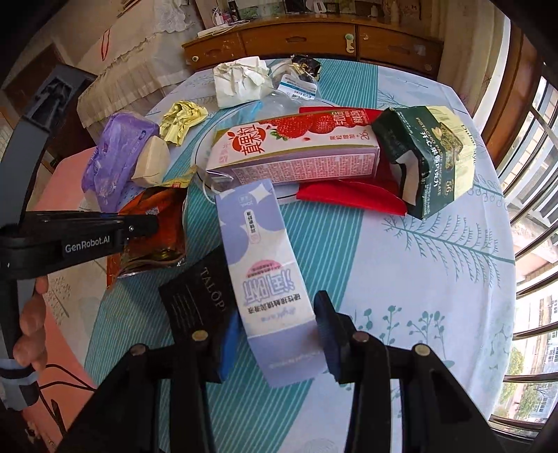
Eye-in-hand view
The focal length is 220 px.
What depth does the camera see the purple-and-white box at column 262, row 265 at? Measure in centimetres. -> The camera is 10.7 cm from the purple-and-white box at column 262, row 265.
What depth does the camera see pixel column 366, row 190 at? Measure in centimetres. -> The camera is 15.5 cm from pixel column 366, row 190.
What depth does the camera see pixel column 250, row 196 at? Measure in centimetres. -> The camera is 12.2 cm from pixel column 250, row 196.
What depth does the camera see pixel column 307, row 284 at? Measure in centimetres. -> The camera is 15.0 cm from pixel column 307, row 284.
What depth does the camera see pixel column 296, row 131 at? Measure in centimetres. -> The camera is 15.0 cm from pixel column 296, row 131.
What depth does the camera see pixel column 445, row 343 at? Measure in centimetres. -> The camera is 10.9 cm from pixel column 445, row 343.
